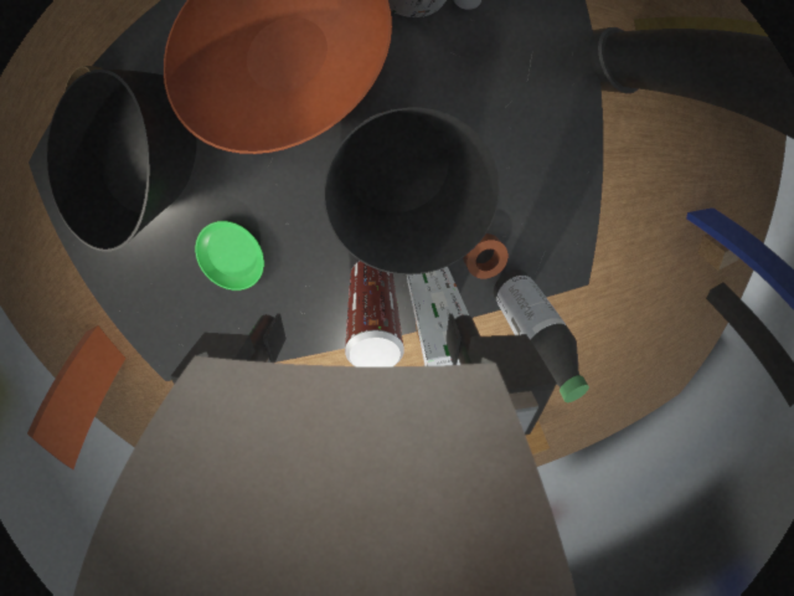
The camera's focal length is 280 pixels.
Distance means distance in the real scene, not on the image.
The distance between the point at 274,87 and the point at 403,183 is 17.1 cm.
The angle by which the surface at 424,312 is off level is 90°.
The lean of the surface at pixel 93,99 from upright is 4°.
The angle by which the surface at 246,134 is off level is 56°.
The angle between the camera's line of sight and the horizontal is 53°.
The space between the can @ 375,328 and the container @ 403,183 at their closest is 5.8 cm.
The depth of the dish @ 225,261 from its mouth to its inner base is 1.1 cm.
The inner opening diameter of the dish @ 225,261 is 9.2 cm.
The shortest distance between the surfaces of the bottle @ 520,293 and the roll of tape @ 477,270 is 2.4 cm.
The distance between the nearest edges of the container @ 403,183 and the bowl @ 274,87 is 1.3 cm.
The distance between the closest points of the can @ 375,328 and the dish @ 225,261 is 10.8 cm.
